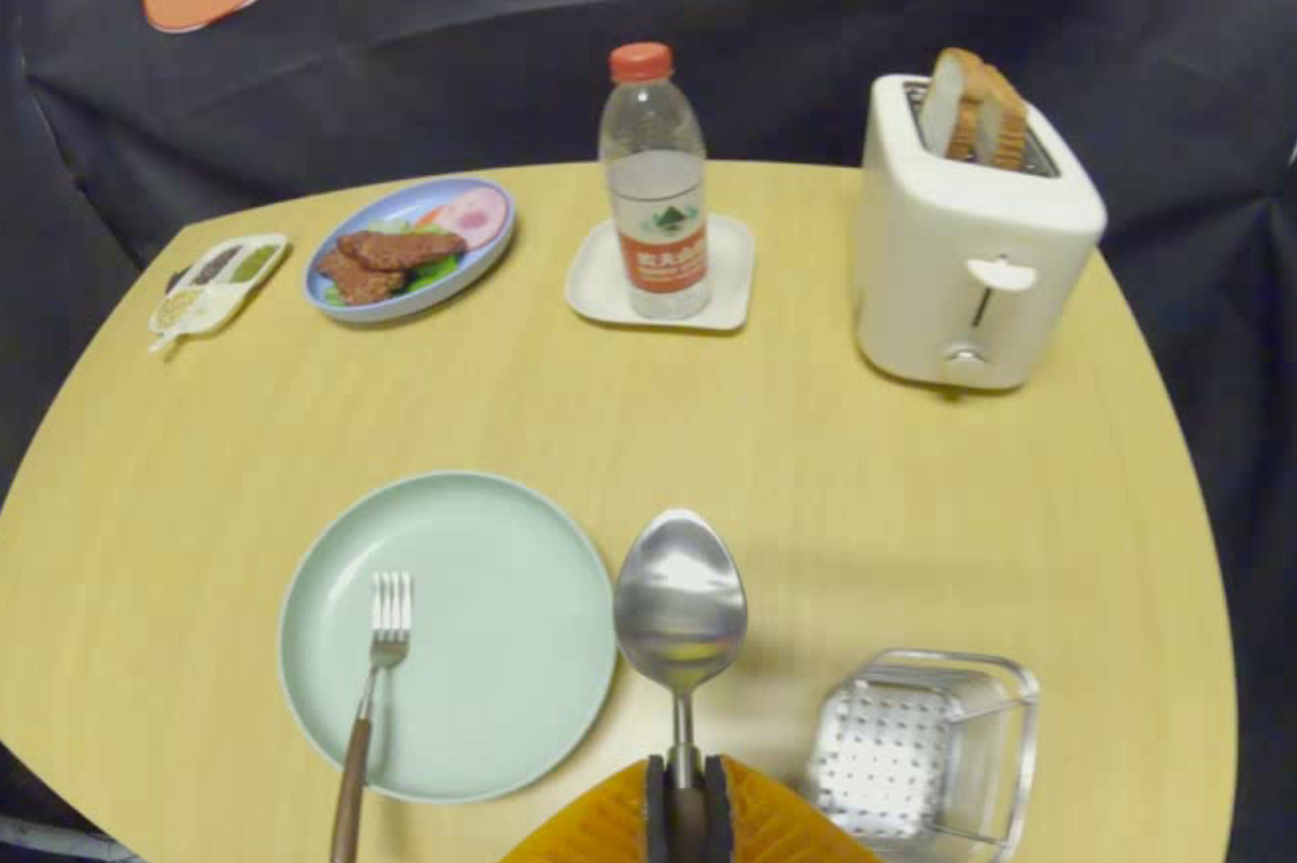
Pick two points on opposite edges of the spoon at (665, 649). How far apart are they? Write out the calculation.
Physical span ≈ 3.0 cm
Edge pixels: (621, 649), (738, 649)
Apparent span = 738 - 621 = 117 px
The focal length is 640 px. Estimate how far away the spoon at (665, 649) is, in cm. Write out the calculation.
Depth = focal length · physical span / apparent span = 640 · 3.0 / 117 = 16.4 cm
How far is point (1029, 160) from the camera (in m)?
0.304
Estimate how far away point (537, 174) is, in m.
0.574
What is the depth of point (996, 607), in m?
0.330
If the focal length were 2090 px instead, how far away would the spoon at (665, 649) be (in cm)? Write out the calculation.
Depth = focal length · physical span / apparent span = 2090 · 3.0 / 117 = 53.6 cm
